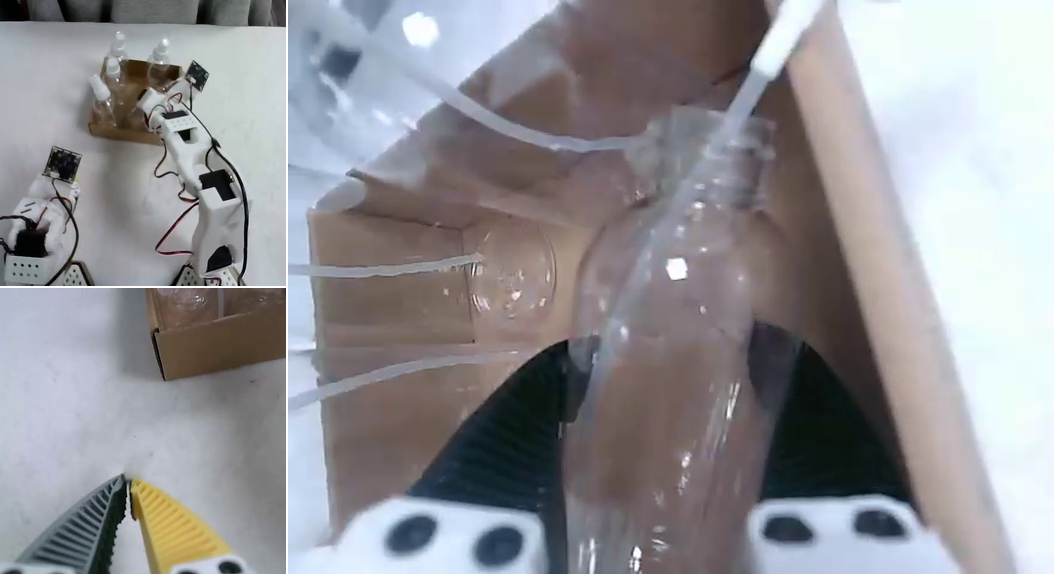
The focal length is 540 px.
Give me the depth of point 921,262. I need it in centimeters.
About 12.5cm.
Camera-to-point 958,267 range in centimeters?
12.1cm from the camera.
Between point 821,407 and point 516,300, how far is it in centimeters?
Approximately 12.5cm.
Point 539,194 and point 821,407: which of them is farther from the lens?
Point 539,194 sits farther back.
